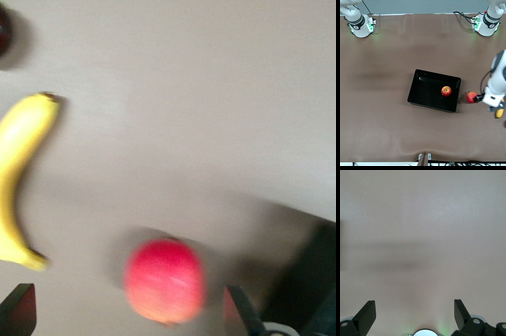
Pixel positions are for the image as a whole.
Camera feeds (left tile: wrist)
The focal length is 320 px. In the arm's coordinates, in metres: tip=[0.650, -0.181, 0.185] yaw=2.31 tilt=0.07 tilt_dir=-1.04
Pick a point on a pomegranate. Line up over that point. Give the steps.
Pomegranate: pixel (164, 280)
Going straight down, the gripper lands at: (151, 225)
Gap right in the image ≈ 0.015 m
Gap up in the image ≈ -0.035 m
Image right, in the arm's axes = (cos(yaw), sin(yaw)) = (cos(2.31), sin(2.31)) = (-0.674, 0.739)
Image up, in the arm's axes = (-sin(yaw), cos(yaw)) = (-0.739, -0.674)
Move = gap right × image right + gap up × image up = 0.015 × (-0.674, 0.739) + (-0.035) × (-0.739, -0.674) = (0.016, 0.035) m
Target = tip + move = (0.650, -0.181) + (0.016, 0.035) = (0.666, -0.146) m
Distance to move = √(0.016² + 0.035²) = 0.038 m
Lined up already (within 0.02 m)? 0.038 ≥ 0.02, so no
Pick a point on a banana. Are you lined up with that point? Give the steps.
Banana: pixel (6, 189)
Going straight down, the gripper lands at: (151, 225)
Gap right in the image ≈ -0.150 m
Gap up in the image ≈ 0.043 m
Image right, in the arm's axes = (cos(yaw), sin(yaw)) = (cos(2.31), sin(2.31)) = (-0.674, 0.739)
Image up, in the arm's axes = (-sin(yaw), cos(yaw)) = (-0.739, -0.674)
Move = gap right × image right + gap up × image up = -0.150 × (-0.674, 0.739) + 0.043 × (-0.739, -0.674) = (0.069, -0.140) m
Target = tip + move = (0.650, -0.181) + (0.069, -0.140) = (0.719, -0.321) m
Distance to move = √(0.069² + (-0.140)²) = 0.156 m
Lined up (within 0.02 m)? 0.156 ≥ 0.02, so no
